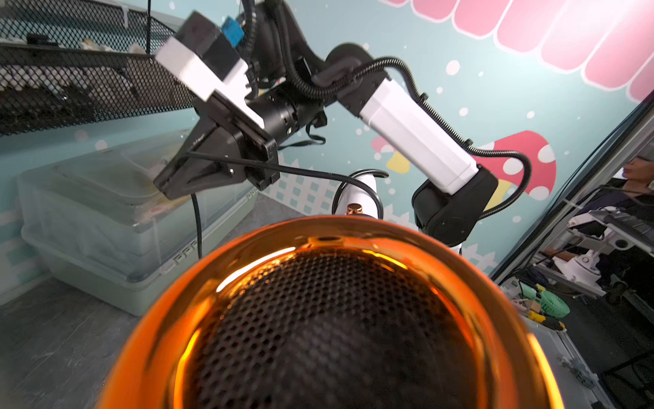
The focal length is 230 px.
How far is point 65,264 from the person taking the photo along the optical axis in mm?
378

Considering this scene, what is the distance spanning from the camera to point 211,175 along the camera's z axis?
0.768ft

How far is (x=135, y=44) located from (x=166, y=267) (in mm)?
386

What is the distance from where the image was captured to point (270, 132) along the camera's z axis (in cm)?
24.7

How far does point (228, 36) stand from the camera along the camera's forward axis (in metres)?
0.19

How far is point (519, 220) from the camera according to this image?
683 millimetres

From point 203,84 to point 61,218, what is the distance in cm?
36.4

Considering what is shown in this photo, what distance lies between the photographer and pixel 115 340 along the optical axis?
0.38 meters

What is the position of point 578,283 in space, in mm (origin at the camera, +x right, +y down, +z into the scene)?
(1096, 351, 1004)

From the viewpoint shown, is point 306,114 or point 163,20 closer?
point 306,114

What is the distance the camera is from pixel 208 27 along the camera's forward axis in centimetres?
15.8

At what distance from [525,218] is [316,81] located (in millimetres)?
748

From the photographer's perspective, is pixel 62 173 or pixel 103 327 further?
pixel 103 327

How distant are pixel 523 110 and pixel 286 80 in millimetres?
627

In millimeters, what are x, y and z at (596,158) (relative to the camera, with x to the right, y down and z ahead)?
(660, -93, 564)

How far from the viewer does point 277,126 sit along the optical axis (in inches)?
9.99

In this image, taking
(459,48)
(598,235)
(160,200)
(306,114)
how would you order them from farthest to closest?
(598,235) → (459,48) → (160,200) → (306,114)
